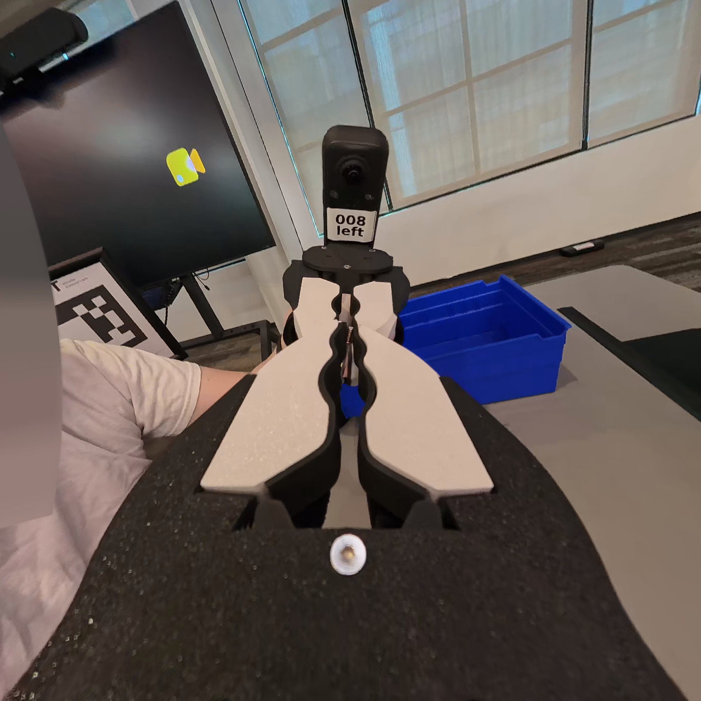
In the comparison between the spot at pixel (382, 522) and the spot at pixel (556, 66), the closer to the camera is the spot at pixel (382, 522).
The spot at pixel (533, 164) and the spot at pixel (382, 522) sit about 3.07 m from each other.
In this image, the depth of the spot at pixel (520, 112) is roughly 2.26 m.
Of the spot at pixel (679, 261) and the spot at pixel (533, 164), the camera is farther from the spot at pixel (533, 164).
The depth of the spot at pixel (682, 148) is 2.20 m.
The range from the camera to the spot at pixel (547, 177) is 2.37 m.
